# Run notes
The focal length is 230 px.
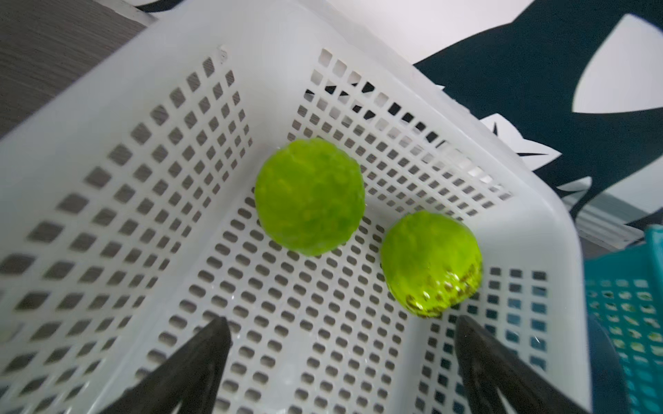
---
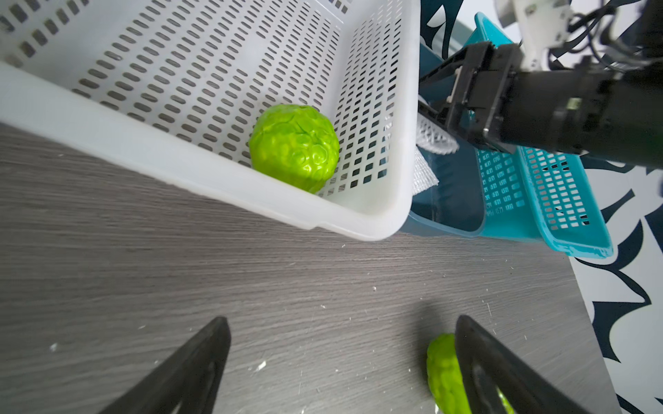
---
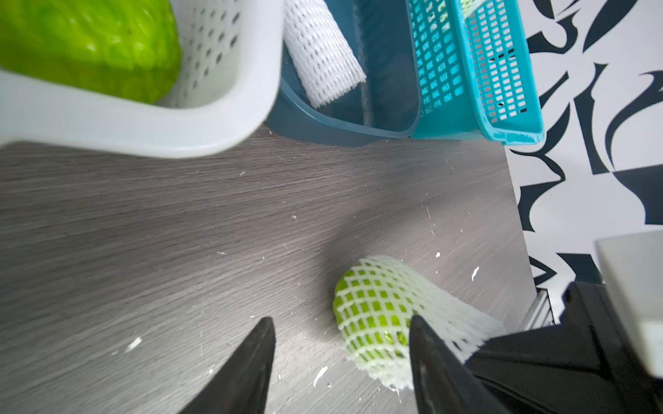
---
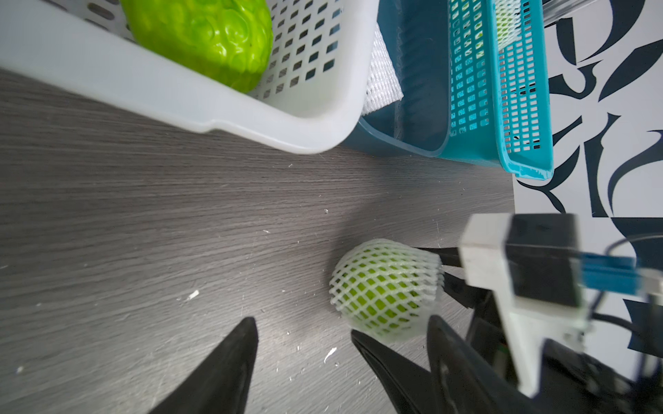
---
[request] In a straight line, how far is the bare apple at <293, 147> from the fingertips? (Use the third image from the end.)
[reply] 108 millimeters
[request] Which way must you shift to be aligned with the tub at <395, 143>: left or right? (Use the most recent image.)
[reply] Right
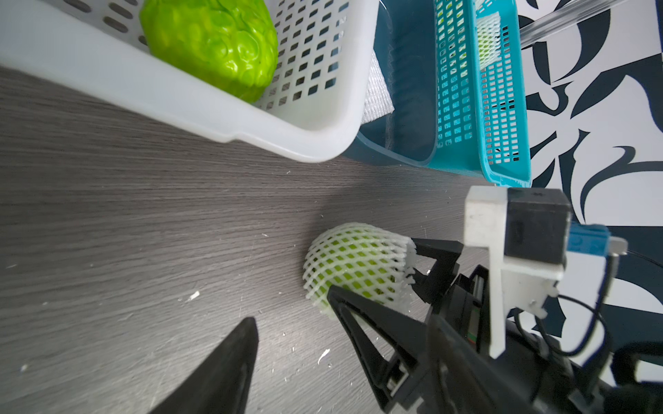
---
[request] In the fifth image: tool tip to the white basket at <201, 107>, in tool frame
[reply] 45 millimeters left / 79 millimeters up / 19 millimeters forward
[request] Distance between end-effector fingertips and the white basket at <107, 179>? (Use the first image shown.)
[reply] 106 millimeters
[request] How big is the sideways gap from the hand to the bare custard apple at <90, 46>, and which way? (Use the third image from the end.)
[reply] 94 millimeters left
